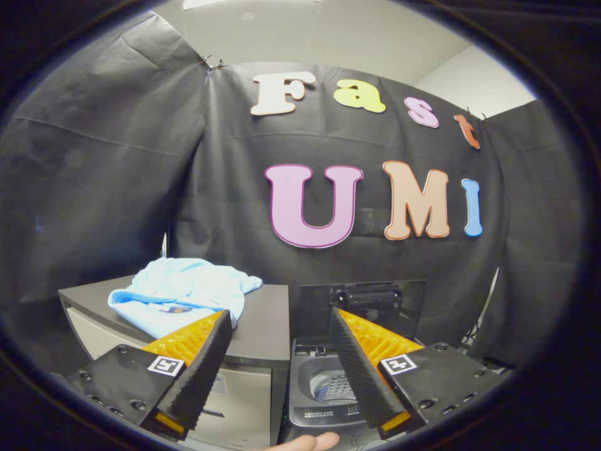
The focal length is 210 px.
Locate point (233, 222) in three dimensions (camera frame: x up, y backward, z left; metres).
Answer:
(0.013, -0.614, 0.208)

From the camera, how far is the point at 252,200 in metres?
0.62

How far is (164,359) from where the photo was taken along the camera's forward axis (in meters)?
0.05

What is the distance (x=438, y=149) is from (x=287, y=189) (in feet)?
2.21

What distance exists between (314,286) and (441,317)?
65.8cm

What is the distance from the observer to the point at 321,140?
0.64m

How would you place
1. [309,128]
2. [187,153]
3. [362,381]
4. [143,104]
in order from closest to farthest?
1. [362,381]
2. [143,104]
3. [187,153]
4. [309,128]

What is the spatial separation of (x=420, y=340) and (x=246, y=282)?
77.8 cm

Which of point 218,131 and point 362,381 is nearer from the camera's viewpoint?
point 362,381

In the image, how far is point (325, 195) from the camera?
63.4 centimetres

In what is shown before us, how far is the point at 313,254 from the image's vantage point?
0.62m

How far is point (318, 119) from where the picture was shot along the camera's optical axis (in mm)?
650

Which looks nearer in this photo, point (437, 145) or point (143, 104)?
point (143, 104)

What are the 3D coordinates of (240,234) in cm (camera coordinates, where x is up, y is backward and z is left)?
(-2.9, -61.7, 18.4)

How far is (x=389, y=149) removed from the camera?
654 millimetres

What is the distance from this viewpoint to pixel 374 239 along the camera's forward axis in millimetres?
631

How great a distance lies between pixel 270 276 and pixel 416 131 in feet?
2.80

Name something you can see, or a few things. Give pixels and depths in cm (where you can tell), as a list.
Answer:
- small dark washing machine (319, 401)
- grey cabinet (262, 325): 22.1 cm
- light blue garment (181, 296)
